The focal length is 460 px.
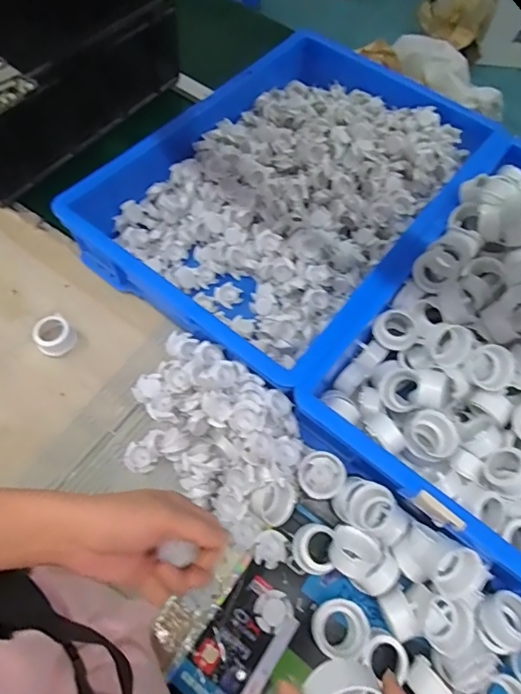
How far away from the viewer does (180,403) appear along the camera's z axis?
0.580 metres

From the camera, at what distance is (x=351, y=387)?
23.66 inches

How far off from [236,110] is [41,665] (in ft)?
2.561

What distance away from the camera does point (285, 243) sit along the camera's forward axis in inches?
27.62

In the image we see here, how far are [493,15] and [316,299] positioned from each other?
2184mm

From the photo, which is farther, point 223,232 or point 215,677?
point 223,232

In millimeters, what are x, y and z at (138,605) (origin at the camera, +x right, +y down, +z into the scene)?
(-120, 253, 462)

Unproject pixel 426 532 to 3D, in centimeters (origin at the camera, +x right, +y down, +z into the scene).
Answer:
(18.0, 20.1, 51.1)

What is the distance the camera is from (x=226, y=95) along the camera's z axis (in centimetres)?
74.7

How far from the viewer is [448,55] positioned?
4.388 feet

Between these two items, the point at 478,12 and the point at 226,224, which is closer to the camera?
the point at 226,224

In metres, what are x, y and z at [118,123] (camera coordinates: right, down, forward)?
(-0.271, -0.428, 0.863)

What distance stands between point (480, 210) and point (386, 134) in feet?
0.760

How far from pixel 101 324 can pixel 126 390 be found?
12.0 centimetres

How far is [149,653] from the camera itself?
0.422 metres

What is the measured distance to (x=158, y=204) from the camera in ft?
2.349

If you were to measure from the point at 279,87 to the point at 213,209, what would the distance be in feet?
0.988

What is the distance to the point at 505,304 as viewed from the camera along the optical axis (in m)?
0.564

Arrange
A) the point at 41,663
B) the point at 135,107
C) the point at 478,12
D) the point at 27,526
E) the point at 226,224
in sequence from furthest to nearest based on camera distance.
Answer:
the point at 478,12
the point at 135,107
the point at 226,224
the point at 27,526
the point at 41,663

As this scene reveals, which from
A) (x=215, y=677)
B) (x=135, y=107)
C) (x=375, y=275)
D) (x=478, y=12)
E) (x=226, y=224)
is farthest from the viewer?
(x=478, y=12)

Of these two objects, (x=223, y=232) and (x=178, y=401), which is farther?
(x=223, y=232)

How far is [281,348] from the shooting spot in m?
0.616

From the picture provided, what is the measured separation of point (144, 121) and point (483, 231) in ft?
2.206
